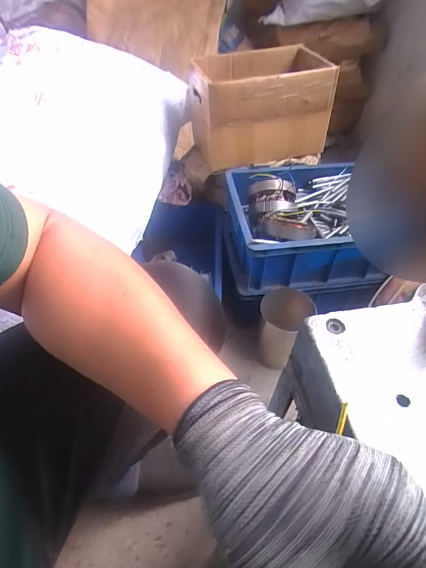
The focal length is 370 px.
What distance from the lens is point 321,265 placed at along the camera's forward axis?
0.839 meters

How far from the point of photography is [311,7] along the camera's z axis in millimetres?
1218

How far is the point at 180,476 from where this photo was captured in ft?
2.241

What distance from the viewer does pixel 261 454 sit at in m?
0.183

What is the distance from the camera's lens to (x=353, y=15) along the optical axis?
1302mm

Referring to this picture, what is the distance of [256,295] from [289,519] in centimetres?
71.0

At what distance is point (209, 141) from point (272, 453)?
2.857ft

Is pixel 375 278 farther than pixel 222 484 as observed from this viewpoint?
Yes

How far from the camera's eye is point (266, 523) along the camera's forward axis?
160 millimetres

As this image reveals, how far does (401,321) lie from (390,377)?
0.078m

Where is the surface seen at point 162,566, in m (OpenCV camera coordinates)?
(-0.086, 0.488, 0.627)

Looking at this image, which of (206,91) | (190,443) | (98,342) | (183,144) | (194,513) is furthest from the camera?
(183,144)

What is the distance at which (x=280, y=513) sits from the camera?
0.160m

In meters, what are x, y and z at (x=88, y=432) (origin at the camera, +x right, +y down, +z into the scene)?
(-0.119, 0.143, 0.353)

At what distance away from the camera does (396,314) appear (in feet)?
1.426

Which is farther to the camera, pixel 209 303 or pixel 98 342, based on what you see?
pixel 209 303

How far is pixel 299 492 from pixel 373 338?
0.290m

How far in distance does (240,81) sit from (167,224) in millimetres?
394

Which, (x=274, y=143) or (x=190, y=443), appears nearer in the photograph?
(x=190, y=443)

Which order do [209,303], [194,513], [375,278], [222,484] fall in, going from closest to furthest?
[222,484]
[209,303]
[194,513]
[375,278]

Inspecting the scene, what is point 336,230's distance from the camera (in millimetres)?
904

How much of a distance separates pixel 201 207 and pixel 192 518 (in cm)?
70.7

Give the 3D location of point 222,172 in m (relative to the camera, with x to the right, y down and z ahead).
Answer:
(0.025, -0.286, 0.959)
